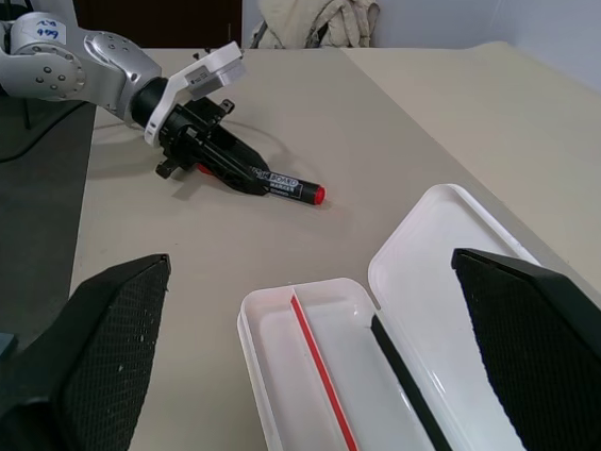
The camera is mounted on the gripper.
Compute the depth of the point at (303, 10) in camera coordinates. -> 1111 millimeters.
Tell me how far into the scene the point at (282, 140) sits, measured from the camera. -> 467 millimeters.
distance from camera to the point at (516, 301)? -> 80 millimeters.
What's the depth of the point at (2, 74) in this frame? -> 315 millimeters.
